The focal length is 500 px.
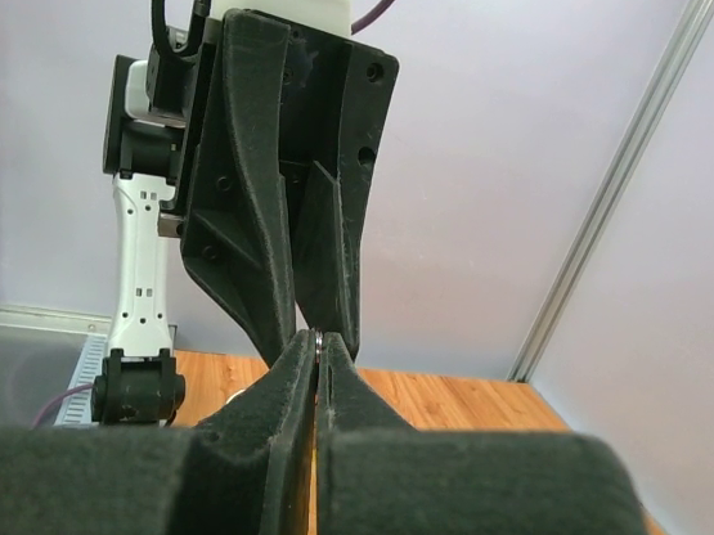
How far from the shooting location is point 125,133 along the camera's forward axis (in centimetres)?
51.0

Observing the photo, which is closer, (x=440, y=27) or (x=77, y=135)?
(x=77, y=135)

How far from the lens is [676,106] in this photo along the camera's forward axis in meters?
0.869

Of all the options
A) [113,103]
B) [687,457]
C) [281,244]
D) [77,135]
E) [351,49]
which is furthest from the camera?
[687,457]

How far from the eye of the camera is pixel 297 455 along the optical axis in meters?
0.040

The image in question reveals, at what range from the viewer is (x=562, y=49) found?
2.748 feet

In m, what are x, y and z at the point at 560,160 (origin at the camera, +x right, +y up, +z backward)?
(0.368, 0.195, -0.921)

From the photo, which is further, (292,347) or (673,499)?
(673,499)

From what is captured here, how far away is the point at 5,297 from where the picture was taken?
2.474ft

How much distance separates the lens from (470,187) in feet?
2.933

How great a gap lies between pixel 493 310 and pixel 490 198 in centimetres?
23.9

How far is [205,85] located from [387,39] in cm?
64.0

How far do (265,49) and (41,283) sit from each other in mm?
755

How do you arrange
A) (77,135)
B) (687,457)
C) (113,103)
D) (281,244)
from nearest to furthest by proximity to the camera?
(281,244) < (113,103) < (77,135) < (687,457)

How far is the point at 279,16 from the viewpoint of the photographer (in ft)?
0.620

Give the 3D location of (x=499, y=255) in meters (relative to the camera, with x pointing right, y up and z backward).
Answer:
(0.273, 0.023, -0.970)

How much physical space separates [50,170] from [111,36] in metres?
0.207

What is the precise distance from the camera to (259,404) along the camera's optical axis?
89 mm

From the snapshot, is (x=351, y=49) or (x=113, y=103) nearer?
(x=351, y=49)

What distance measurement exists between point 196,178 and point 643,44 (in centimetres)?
94.4

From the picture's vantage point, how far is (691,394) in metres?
0.765

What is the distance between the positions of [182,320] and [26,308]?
23.7 cm

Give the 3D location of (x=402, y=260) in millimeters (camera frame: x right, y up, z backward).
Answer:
(81, 12, -916)
